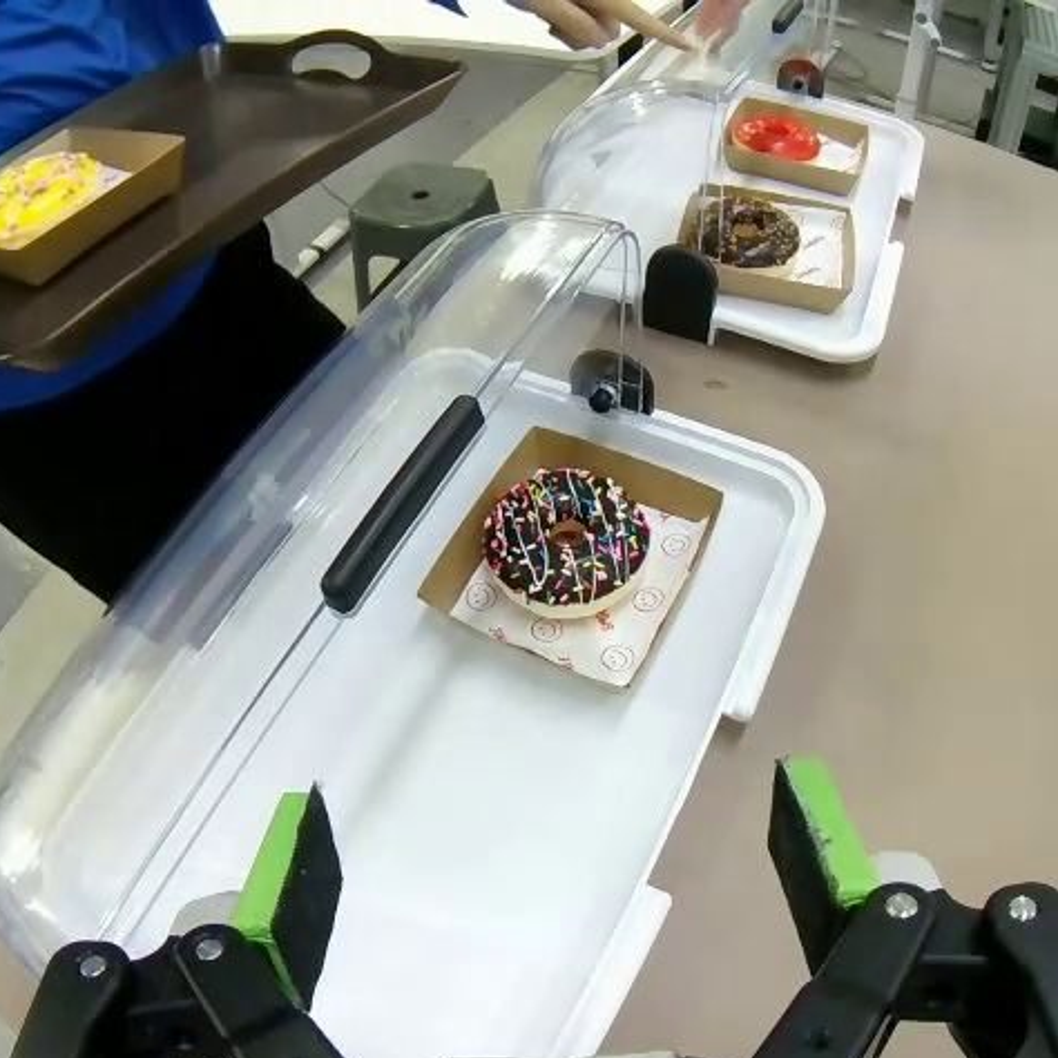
What width must the gripper clear to close on the donut located at 565,536?
Options: 9 cm | 13 cm | 20 cm | 28 cm
9 cm
